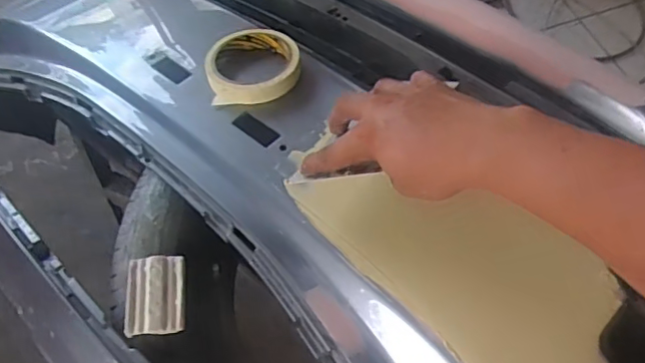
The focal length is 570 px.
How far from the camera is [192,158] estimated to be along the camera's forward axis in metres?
0.560

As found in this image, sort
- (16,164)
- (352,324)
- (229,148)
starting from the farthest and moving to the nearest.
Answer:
(16,164) > (229,148) > (352,324)

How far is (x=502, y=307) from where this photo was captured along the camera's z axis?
1.436 ft

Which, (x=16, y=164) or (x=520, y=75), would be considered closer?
(x=520, y=75)

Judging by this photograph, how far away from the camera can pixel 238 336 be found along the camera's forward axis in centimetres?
53.1

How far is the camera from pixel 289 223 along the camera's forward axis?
1.625 feet

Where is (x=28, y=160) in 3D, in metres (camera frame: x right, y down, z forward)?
(-0.809, -0.056, 1.594)

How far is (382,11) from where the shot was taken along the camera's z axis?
2.426 ft

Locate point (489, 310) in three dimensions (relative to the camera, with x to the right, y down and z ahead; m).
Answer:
(0.130, 0.101, 0.436)

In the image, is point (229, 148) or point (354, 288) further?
point (229, 148)

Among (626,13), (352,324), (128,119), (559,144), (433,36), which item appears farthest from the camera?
(626,13)

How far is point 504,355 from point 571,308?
0.222 feet

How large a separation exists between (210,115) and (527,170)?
1.140 feet

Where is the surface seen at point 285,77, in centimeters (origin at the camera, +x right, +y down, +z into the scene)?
(-3.7, -10.5, 57.8)

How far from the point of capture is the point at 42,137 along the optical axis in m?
1.519

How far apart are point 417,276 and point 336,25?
361 millimetres

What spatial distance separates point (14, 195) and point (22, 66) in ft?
3.203

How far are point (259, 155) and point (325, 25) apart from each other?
24.0 cm

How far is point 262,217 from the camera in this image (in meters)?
0.508

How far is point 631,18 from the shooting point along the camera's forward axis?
2.025 m

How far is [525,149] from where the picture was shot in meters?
0.321

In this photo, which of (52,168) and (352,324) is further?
(52,168)

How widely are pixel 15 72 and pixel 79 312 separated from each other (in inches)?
14.77
